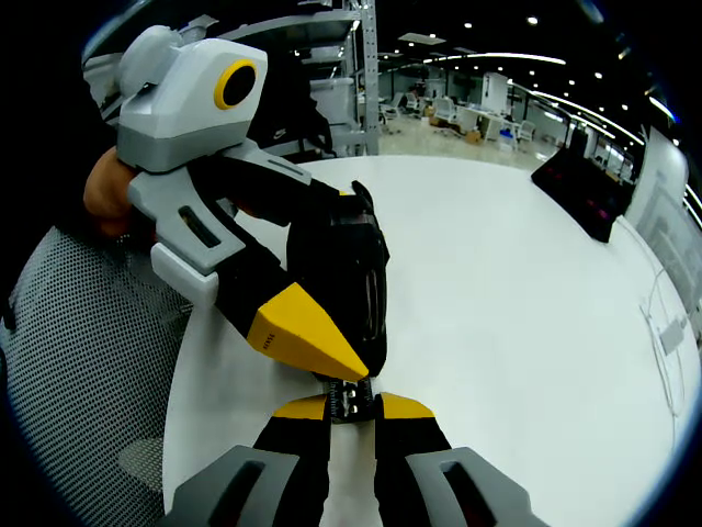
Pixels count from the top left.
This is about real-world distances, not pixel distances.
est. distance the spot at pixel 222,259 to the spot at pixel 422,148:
320.0cm
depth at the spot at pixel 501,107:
318.9cm
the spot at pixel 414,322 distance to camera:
16.4cm
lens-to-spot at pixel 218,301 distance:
8.5cm
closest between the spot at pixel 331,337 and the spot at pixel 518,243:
The spot at pixel 331,337
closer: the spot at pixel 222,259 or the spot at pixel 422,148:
The spot at pixel 222,259
